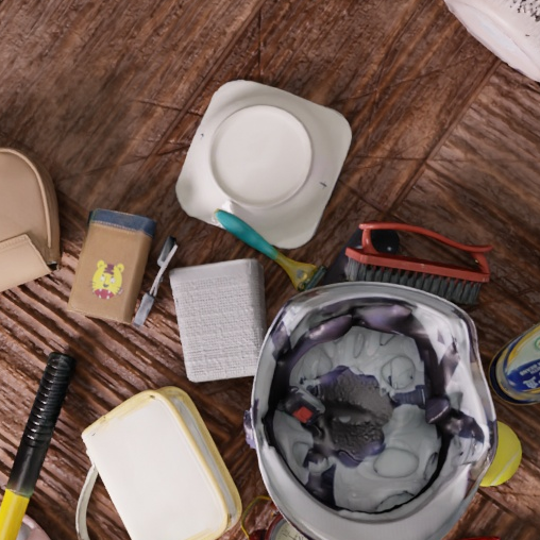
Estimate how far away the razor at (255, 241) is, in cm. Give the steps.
Opposite edges: (214, 217), (320, 279)
Real span across the line of sight ~ 12.8 cm
Span in the image = sqrt((320 - 214)**2 + (279 - 217)**2) = 123 px
Focal length ~ 980 px
Distance from the camera = focal length * real span / span in the image = 980 * 12.8 / 123 = 102.0 cm
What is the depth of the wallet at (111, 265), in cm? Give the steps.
Opposite edges: (125, 213), (98, 318)
Real span across the line of sight ~ 11.6 cm
Span in the image = sqrt((125 - 98)**2 + (318 - 213)**2) = 108 px
Distance from the camera = focal length * real span / span in the image = 980 * 11.6 / 108 = 105.3 cm
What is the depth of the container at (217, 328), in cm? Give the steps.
Opposite edges: (217, 262), (217, 380)
Real span across the line of sight ~ 12.0 cm
Span in the image = 380 - 262 = 118 px
Distance from the camera = focal length * real span / span in the image = 980 * 12.0 / 118 = 99.7 cm
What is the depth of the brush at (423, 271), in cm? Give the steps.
Opposite edges: (346, 248), (489, 280)
Real span across the line of sight ~ 14.6 cm
Span in the image = sqrt((489 - 346)**2 + (280 - 248)**2) = 147 px
Distance from the camera = focal length * real span / span in the image = 980 * 14.6 / 147 = 97.3 cm
